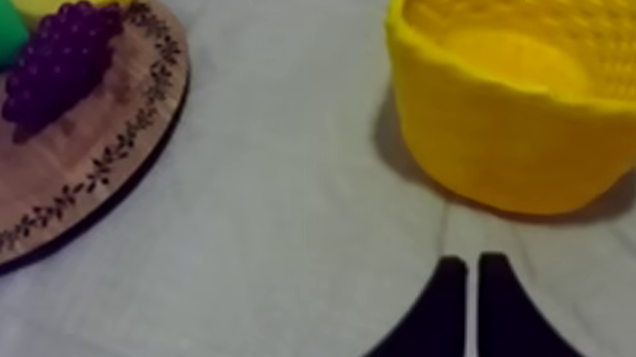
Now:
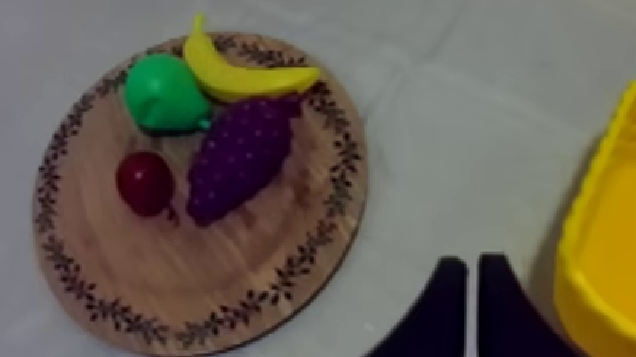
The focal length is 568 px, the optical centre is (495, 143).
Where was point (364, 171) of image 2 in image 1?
[185, 62]
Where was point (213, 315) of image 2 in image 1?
[25, 218]
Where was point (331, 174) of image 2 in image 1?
[151, 70]
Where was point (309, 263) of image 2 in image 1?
[128, 147]
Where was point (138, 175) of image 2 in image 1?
out of view
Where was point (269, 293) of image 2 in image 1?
[85, 183]
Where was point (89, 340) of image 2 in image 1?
out of view
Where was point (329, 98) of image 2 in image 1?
[150, 14]
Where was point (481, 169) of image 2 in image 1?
[307, 52]
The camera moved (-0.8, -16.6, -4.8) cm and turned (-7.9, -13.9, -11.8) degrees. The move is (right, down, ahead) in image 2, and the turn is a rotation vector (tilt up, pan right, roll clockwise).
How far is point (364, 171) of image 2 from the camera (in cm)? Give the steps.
Same point in image 1: (185, 62)
Lens distortion: too large to triangulate
Estimated depth ≈ 43.4 cm
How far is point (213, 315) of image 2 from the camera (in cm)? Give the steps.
Same point in image 1: (25, 218)
Lens distortion: too large to triangulate
Estimated depth ≈ 35.2 cm
